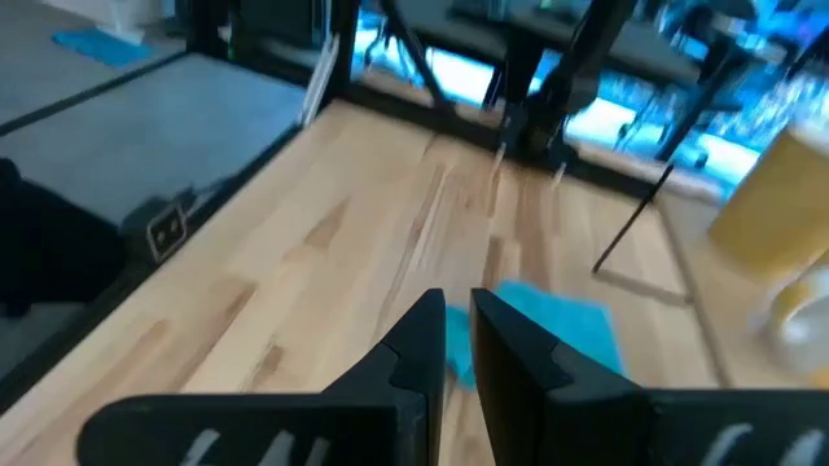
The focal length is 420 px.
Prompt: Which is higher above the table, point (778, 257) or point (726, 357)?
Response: point (778, 257)

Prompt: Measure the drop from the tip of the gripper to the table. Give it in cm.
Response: approximately 27.0 centimeters

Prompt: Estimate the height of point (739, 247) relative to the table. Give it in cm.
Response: approximately 15.9 centimeters

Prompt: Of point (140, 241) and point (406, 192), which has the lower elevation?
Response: point (406, 192)

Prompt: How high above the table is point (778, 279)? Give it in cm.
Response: approximately 14.9 centimeters

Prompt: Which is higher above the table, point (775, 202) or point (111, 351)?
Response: point (775, 202)

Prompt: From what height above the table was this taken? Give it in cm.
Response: approximately 35.2 centimeters

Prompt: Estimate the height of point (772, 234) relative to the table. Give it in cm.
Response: approximately 18.7 centimeters

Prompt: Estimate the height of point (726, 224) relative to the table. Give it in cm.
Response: approximately 16.6 centimeters

